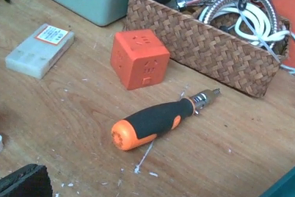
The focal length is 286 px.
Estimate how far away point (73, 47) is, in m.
0.436
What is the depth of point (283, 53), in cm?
42.5
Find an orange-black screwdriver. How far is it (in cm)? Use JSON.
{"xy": [157, 120], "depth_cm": 33.1}
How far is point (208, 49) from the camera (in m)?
0.439
